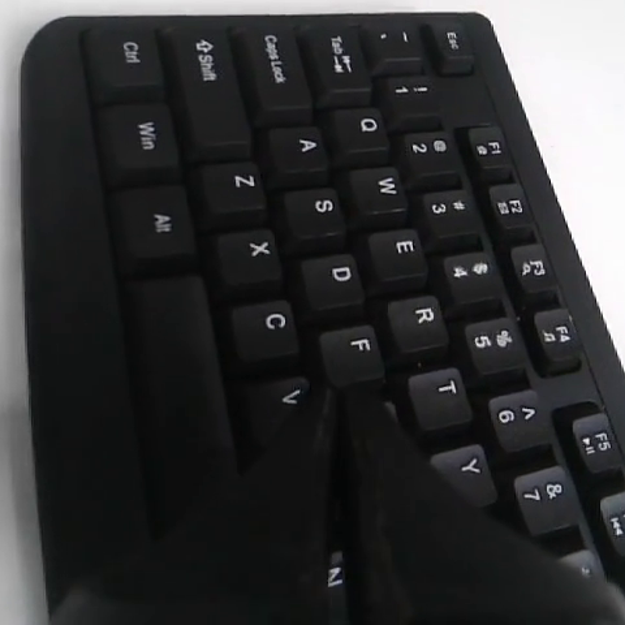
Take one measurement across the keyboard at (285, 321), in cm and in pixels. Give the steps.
Actual size ≈ 14.8 cm
Endpoints: (28, 324), (602, 319)
Size in pixels = √((602 − 28)² + (324 − 319)²) = 574 px
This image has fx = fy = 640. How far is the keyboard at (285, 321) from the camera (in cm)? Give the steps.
Depth = focal length × actual size / size in pixels = 640 × 14.8 / 574 = 16.5 cm
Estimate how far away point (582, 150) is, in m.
0.231
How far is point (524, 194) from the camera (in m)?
0.189
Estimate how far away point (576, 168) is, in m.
0.226
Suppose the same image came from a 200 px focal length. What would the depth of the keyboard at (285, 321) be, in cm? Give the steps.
Depth = focal length × actual size / size in pixels = 200 × 14.8 / 574 = 5.2 cm
